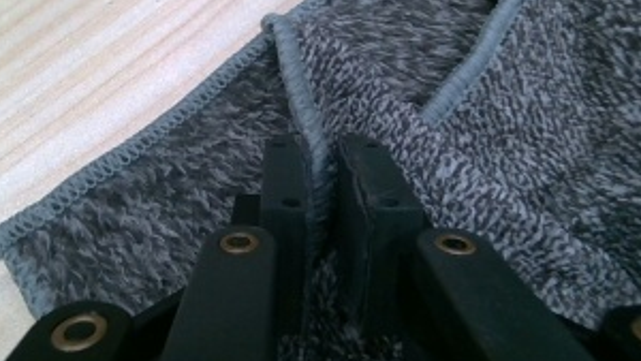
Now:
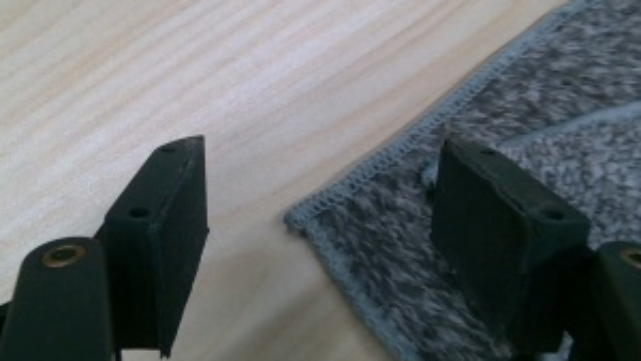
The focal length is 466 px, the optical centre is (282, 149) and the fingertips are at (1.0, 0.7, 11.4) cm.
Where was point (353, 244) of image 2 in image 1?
[59, 276]
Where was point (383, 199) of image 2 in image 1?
[101, 218]
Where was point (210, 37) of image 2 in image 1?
out of view
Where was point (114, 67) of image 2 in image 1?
out of view
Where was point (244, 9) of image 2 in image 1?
out of view
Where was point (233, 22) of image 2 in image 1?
out of view
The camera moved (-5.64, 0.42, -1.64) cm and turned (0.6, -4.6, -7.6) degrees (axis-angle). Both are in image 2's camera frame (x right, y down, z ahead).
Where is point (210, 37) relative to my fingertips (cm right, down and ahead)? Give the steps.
Same point in image 1: out of view, so can't triangulate
Depth by eye ≈ 15.1 cm
Right of the camera = (x - centre x) · depth / focal length = (210 - 282) · 15.1 / 466 = -2.3 cm
Down from the camera = (y - centre y) · depth / focal length = (37 - 149) · 15.1 / 466 = -3.6 cm
Offset = (right, down, depth) - fingertips = (-2.3, -3.6, 15.1) - (1.0, 0.7, 11.4) = (-3.3, -4.3, 3.7) cm
Would the fingertips close on that exact spot? no
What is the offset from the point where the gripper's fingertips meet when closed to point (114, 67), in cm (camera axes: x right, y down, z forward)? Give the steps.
Same point in image 1: out of view, so can't triangulate
Depth by eye ≈ 14.6 cm
Right of the camera = (x - centre x) · depth / focal length = (114 - 282) · 14.6 / 466 = -5.3 cm
Down from the camera = (y - centre y) · depth / focal length = (67 - 149) · 14.6 / 466 = -2.6 cm
Offset = (right, down, depth) - fingertips = (-5.3, -2.6, 14.6) - (1.0, 0.7, 11.4) = (-6.3, -3.3, 3.2) cm
Would the fingertips close on that exact spot? no
